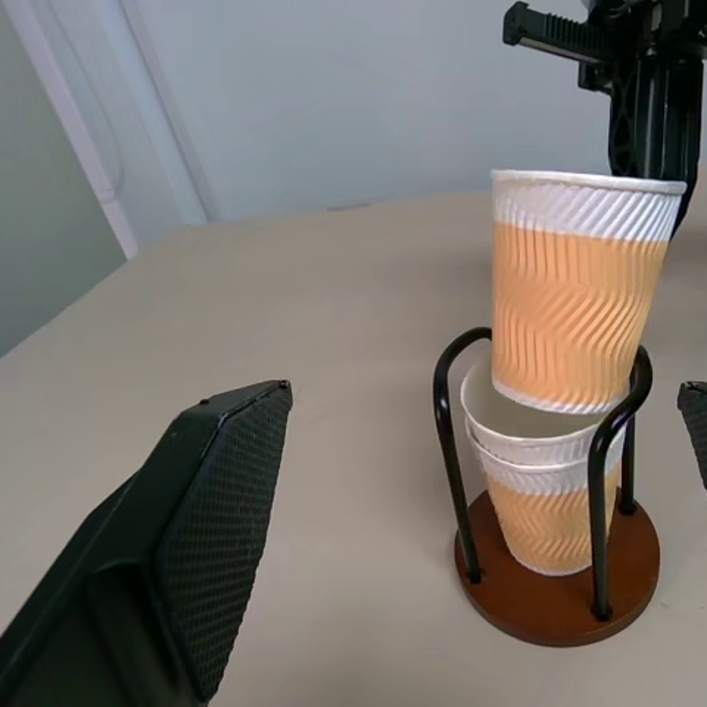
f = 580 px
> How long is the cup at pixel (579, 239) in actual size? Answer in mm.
87
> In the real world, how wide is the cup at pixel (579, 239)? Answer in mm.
58
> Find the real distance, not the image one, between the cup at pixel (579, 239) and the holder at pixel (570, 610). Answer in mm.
167
